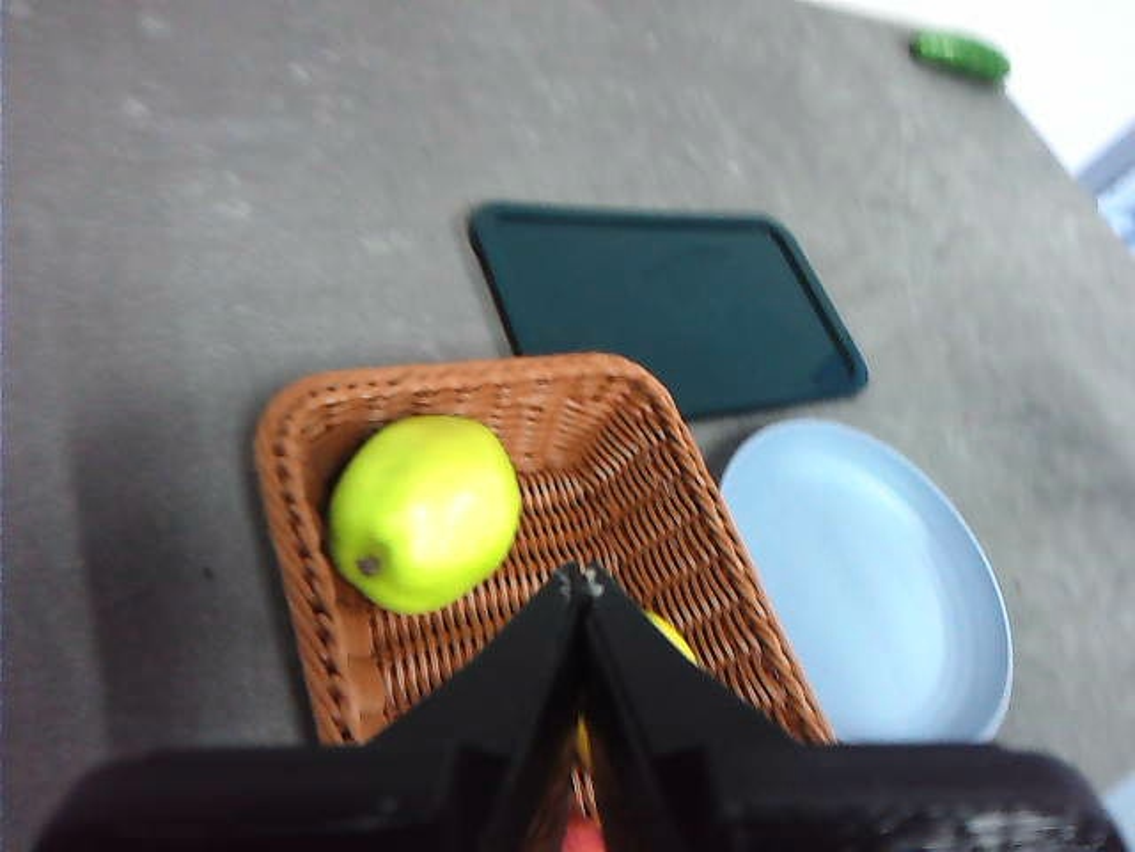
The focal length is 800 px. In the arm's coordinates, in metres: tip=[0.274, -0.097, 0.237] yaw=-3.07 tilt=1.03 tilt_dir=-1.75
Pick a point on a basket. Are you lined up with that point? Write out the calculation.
Basket: pixel (612, 471)
Going straight down, the gripper lands at: (346, 828)
Gap right in the image ~ 0.102 m
Gap up in the image ~ 0.168 m
Image right, in the arm's axes = (cos(yaw), sin(yaw)) = (cos(-3.07), sin(-3.07)) = (-0.997, -0.072)
Image up, in the arm's axes = (-sin(yaw), cos(yaw)) = (0.072, -0.997)
Move = gap right * image right + gap up * image up = 0.102 * (-0.997, -0.072) + 0.168 * (0.072, -0.997) = (-0.090, -0.175) m
New position = tip + move = (0.274, -0.097) + (-0.090, -0.175) = (0.184, -0.272) m
Length of the move = sqrt((-0.090)**2 + (-0.175)**2) = 0.197 m
Lined up (within 0.02 m)? 0.197 >= 0.02, so no
